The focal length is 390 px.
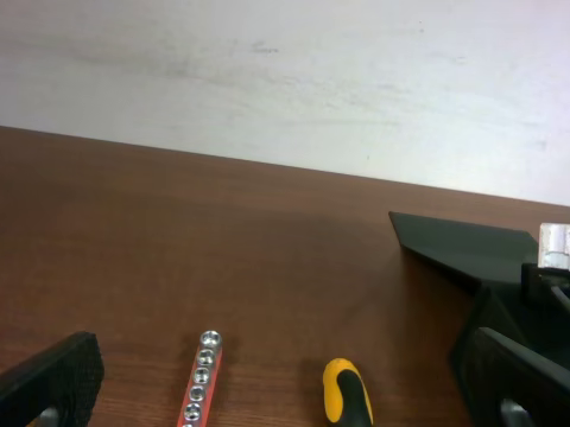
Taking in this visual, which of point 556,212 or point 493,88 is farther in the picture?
point 556,212

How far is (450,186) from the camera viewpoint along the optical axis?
2.130 ft

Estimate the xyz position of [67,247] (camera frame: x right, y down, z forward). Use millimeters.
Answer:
(-211, 33, 372)

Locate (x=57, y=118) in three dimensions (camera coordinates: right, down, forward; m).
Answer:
(-0.351, -0.147, 0.592)

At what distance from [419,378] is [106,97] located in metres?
0.56

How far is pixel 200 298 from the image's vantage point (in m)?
0.34

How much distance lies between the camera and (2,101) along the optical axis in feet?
1.89

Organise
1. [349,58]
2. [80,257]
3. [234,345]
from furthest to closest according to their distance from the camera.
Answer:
[349,58], [80,257], [234,345]

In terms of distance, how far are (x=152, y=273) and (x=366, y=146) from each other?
396mm

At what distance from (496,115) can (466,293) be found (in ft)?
1.07

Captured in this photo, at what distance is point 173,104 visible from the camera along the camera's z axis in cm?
58.6

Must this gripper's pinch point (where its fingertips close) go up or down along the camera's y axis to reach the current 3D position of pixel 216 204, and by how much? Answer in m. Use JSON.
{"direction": "up", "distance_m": 0.045}

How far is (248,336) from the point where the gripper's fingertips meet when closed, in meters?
0.23

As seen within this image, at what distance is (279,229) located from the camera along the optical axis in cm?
46.2

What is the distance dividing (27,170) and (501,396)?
56.3cm

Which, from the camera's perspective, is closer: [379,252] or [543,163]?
[379,252]

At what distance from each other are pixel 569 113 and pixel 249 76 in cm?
49.0

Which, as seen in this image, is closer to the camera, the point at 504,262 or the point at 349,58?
the point at 504,262

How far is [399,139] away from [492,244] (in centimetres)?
21.2

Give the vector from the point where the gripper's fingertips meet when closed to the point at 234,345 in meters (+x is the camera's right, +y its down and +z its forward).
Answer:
(-0.039, 0.070, 0.207)

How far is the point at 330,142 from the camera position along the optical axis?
61.6cm

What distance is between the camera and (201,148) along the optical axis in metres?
0.62

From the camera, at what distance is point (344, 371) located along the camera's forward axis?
0.849 feet

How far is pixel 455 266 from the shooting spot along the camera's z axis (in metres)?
0.43

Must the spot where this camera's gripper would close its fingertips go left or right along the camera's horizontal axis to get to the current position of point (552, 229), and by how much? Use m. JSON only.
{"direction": "right", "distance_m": 0.178}

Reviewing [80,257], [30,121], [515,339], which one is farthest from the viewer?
[30,121]

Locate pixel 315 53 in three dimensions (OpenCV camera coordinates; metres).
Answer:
(0.043, -0.228, 0.550)
